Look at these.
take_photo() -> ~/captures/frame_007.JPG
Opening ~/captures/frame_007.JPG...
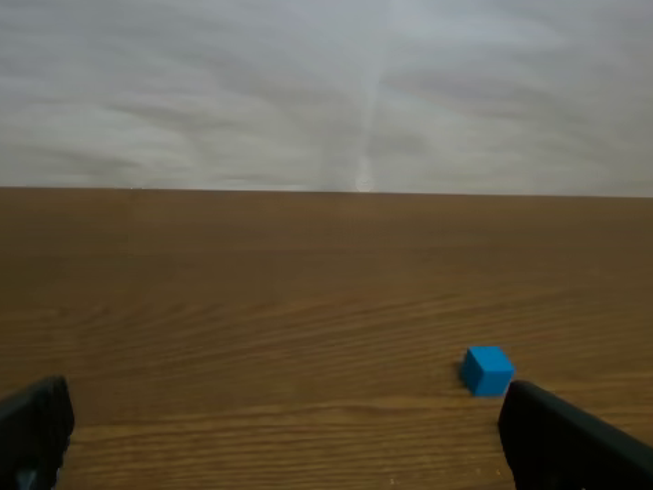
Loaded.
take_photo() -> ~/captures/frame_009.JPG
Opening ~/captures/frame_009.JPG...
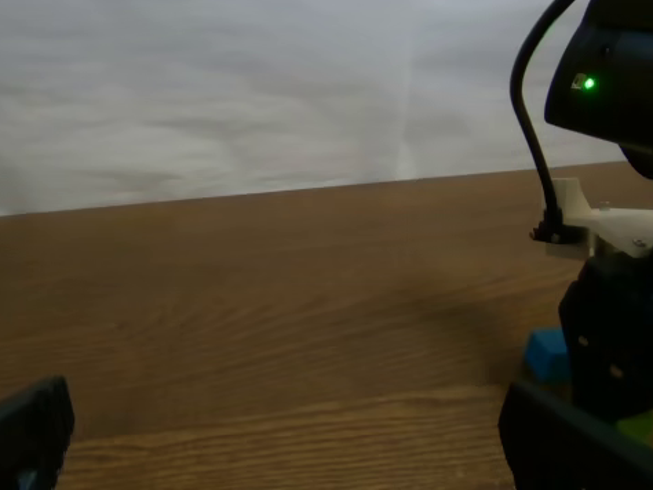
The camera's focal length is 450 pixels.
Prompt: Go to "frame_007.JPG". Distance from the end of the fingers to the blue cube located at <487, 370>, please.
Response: 288mm

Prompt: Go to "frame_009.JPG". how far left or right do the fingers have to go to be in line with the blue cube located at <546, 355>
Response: 177mm right

